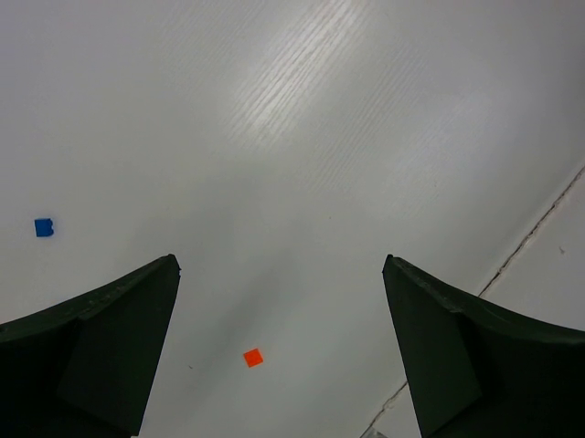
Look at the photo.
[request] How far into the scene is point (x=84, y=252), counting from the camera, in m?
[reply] Around 0.326 metres
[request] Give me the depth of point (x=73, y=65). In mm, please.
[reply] Around 298 millimetres
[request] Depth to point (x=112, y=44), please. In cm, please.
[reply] Around 29.9 centimetres
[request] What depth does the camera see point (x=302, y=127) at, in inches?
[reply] Around 13.2 inches
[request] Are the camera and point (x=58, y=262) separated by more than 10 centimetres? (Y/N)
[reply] Y
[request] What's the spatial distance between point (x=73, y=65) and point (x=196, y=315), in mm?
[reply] Around 248 millimetres
